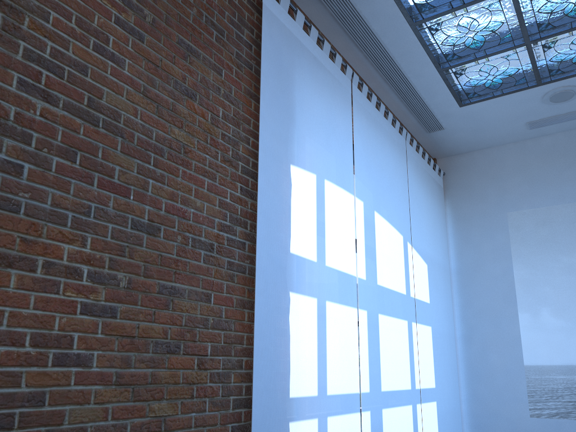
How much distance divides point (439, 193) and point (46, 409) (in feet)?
17.9

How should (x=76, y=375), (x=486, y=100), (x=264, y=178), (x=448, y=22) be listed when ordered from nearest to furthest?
(x=76, y=375), (x=264, y=178), (x=448, y=22), (x=486, y=100)

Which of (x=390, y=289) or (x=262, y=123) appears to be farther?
(x=390, y=289)

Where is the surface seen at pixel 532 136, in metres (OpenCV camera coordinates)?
(2.97, -1.21, 6.06)

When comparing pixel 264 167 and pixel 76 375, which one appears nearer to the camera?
pixel 76 375

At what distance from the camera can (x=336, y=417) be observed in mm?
3331

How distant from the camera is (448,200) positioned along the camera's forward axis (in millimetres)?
6521

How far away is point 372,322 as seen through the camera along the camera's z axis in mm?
4042

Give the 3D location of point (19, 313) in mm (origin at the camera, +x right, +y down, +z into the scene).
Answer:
(-931, 268, 1731)

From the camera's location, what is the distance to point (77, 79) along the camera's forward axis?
6.77 feet

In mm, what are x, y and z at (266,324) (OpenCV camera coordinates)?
(-119, 499, 2815)

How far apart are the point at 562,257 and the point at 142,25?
5.15 metres

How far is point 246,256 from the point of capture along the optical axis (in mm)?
2871

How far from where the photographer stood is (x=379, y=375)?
4.01 m

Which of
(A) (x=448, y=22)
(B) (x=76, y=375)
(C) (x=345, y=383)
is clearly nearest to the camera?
(B) (x=76, y=375)

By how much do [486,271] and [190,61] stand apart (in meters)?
4.68

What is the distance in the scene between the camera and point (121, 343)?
207 cm

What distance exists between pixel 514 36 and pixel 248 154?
9.21 ft

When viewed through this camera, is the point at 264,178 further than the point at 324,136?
No

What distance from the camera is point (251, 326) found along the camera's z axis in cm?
282

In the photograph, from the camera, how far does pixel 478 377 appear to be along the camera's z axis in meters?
5.84

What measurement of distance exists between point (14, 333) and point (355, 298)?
8.48 feet

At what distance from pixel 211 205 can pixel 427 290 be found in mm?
3377
